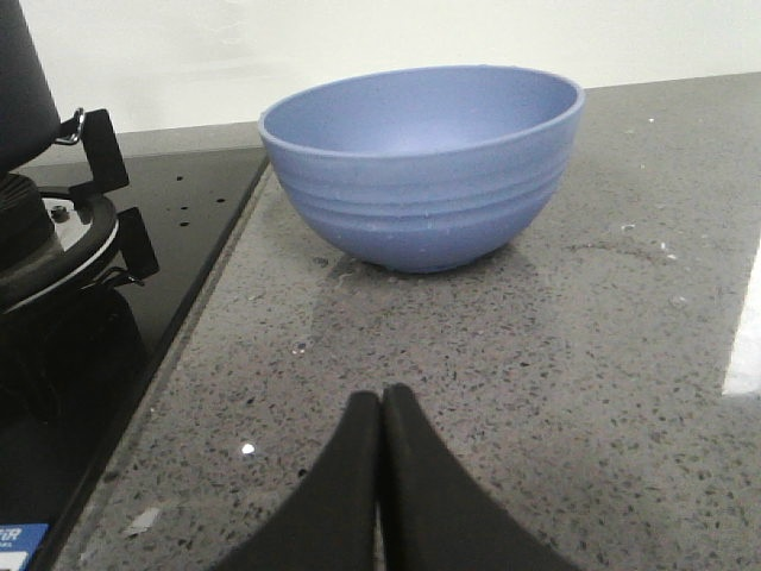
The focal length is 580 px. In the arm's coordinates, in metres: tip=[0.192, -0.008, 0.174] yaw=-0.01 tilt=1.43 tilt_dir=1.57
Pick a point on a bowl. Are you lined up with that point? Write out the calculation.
Bowl: at (422, 165)
Where the gripper would land if lowered straight down: below the image
Offset right in the image ~ 0.018 m
Offset up in the image ~ 0.119 m
Image right, in the arm's axes = (cos(yaw), sin(yaw)) = (cos(-0.01), sin(-0.01)) = (1.000, -0.010)
Image up, in the arm's axes = (-sin(yaw), cos(yaw)) = (0.010, 1.000)
Move = offset right * image right + offset up * image up = 0.018 * (1.000, -0.010) + 0.119 * (0.010, 1.000) = (0.019, 0.119) m
New position = tip + move = (0.192, -0.008) + (0.019, 0.119) = (0.211, 0.111) m
Length of the move = sqrt(0.019**2 + 0.119**2) = 0.121 m
Lined up (within 0.02 m)? 0.121 >= 0.02, so no
